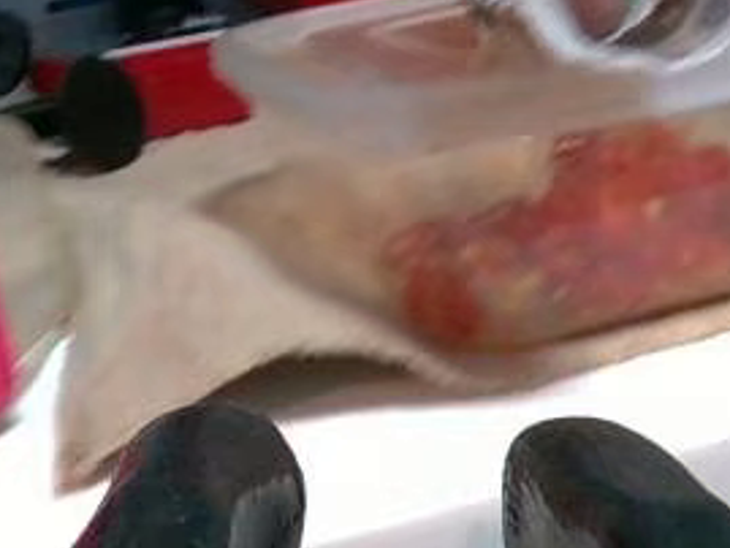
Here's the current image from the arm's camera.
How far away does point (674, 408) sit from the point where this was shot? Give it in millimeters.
~196 mm
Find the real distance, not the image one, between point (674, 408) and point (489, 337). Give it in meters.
~0.039 m
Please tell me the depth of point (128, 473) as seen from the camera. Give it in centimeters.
~8.3 cm
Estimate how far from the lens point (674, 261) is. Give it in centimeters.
~22.2 cm
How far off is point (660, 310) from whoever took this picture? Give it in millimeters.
~226 mm
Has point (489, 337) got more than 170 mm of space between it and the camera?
yes
